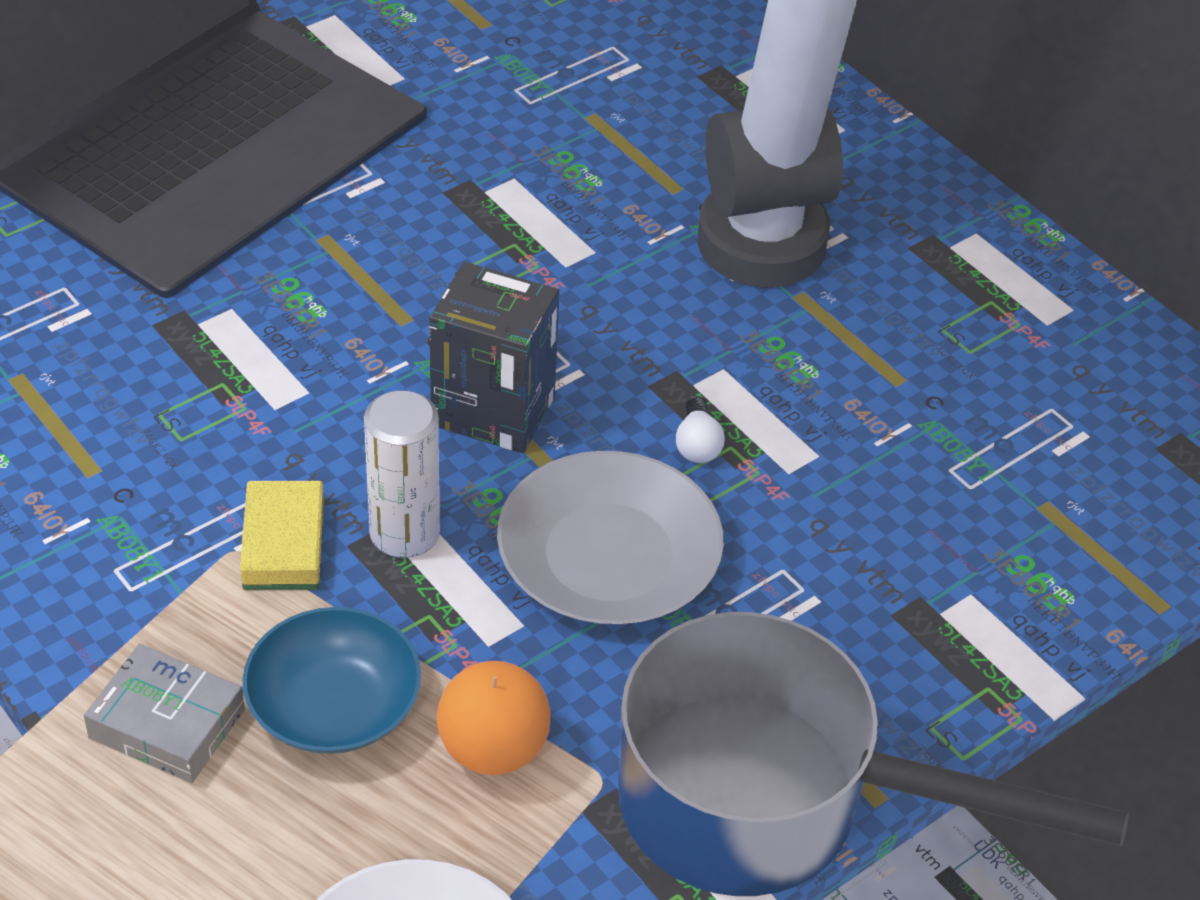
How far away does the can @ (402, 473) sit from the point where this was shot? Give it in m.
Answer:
1.57
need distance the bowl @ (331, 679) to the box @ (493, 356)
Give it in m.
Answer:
0.28
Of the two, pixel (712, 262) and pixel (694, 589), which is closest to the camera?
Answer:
pixel (694, 589)
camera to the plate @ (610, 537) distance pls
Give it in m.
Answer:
1.66
